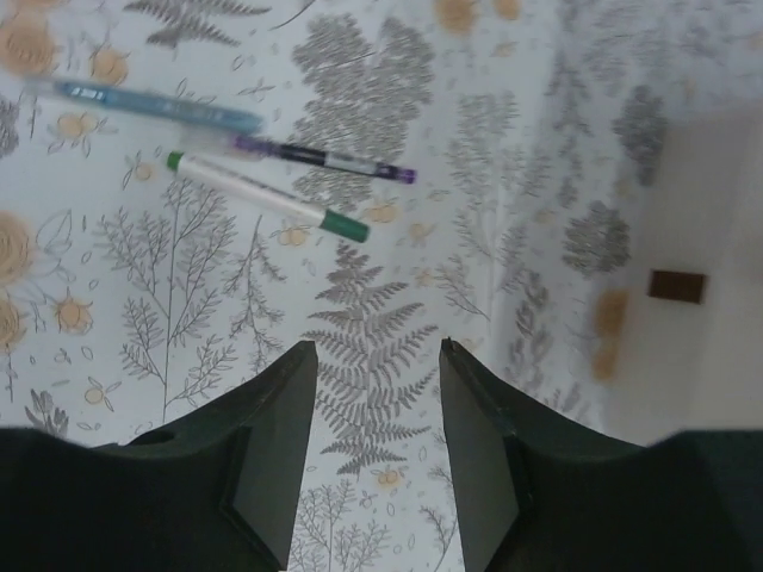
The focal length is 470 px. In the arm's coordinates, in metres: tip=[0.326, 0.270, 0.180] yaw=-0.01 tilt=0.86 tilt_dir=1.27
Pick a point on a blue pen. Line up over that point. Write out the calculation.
Blue pen: at (186, 112)
Going straight down, the gripper lands at: (303, 306)
Error right in the picture ~ -0.066 m
Error up in the picture ~ 0.113 m
Picture right, in the arm's axes = (cos(yaw), sin(yaw)) = (cos(-0.01), sin(-0.01)) = (1.000, -0.010)
Picture up, in the arm's axes = (-sin(yaw), cos(yaw)) = (0.010, 1.000)
Move = error right * picture right + error up * picture up = -0.066 * (1.000, -0.010) + 0.113 * (0.010, 1.000) = (-0.065, 0.114) m
Target = tip + move = (0.326, 0.270) + (-0.065, 0.114) = (0.261, 0.384) m
Distance to move = sqrt((-0.065)**2 + 0.114**2) = 0.131 m
Lined up already (within 0.02 m)? 0.131 >= 0.02, so no
